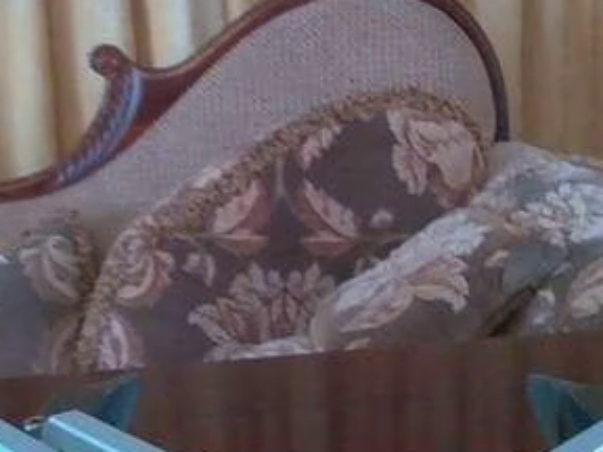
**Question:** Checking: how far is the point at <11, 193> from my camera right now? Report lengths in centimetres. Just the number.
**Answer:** 166.2

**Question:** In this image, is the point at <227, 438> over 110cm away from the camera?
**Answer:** Nope.

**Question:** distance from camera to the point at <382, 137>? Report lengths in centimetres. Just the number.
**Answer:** 143.1

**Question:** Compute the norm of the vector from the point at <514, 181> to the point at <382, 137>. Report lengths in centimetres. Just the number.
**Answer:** 24.1

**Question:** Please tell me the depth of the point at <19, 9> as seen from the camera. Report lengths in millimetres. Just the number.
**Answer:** 2087

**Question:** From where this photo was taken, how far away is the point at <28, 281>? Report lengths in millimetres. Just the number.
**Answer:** 1472

